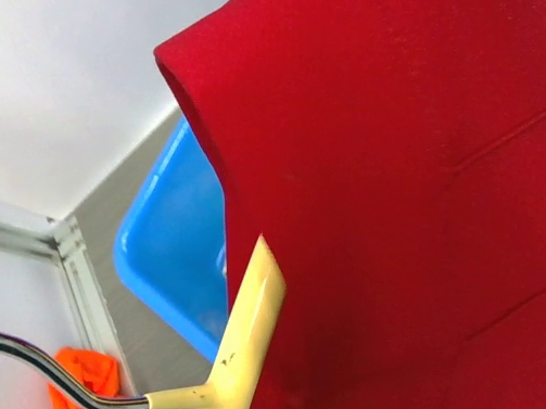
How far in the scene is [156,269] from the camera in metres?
0.464

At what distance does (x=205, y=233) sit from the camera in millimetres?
514

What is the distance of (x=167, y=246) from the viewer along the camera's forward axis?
19.13 inches

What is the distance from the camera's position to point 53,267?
518mm

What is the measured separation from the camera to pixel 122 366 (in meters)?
0.528

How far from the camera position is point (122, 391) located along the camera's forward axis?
0.515m

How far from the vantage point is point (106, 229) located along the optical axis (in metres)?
0.555

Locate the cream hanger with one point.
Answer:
[238,352]
